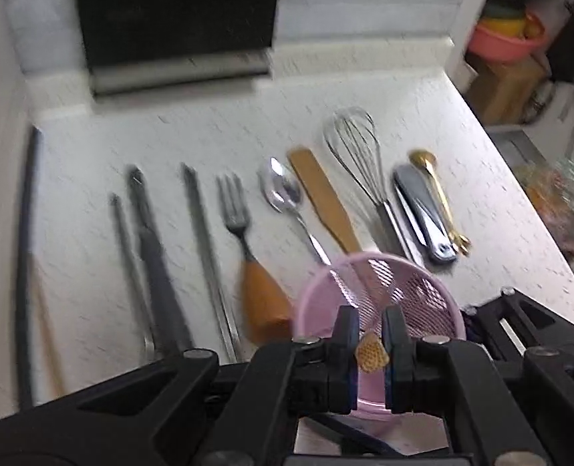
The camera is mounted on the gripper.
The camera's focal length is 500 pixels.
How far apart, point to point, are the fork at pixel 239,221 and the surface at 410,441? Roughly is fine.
20 cm.
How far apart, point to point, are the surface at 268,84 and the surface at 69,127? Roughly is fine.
20 cm.
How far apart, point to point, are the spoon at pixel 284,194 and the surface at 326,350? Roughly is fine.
29 cm.
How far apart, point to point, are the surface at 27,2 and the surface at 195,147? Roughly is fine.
20 cm.
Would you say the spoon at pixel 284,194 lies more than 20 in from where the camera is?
No.
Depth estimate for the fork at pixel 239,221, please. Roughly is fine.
38 cm.
